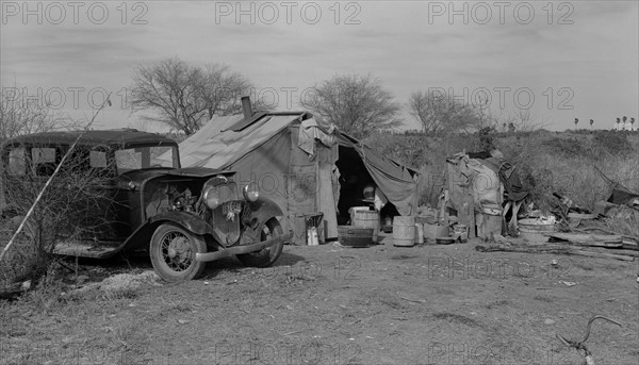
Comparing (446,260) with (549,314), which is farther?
(446,260)

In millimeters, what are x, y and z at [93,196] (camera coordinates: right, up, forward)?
(-2615, -160, 7125)

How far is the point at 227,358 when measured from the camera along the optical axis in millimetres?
5145

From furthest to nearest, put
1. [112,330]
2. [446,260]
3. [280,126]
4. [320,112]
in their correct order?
[320,112]
[280,126]
[446,260]
[112,330]

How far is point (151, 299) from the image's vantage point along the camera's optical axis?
22.0ft

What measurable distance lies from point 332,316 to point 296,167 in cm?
605

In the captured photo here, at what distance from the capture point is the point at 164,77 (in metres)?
33.4

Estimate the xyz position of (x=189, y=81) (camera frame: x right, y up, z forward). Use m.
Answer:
(-7.09, 5.50, 33.50)

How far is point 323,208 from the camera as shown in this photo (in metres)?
12.4

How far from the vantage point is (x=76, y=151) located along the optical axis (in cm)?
780

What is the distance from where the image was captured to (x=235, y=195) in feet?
27.7

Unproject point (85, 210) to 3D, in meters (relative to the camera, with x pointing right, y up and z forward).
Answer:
(-2.78, -0.33, 7.33)

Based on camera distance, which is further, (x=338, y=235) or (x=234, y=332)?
(x=338, y=235)

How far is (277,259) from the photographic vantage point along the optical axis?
29.3 ft

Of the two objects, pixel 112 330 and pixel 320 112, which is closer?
pixel 112 330

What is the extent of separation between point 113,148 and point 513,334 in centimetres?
540

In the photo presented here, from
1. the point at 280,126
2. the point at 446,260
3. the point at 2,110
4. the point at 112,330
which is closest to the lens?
the point at 112,330

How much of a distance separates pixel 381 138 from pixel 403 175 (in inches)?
582

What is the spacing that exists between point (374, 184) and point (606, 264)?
19.0 feet

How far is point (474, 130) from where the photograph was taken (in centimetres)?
2062

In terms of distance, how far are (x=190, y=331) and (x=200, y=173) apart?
2.87 m

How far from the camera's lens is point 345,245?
11703 millimetres

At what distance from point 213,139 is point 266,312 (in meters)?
7.10
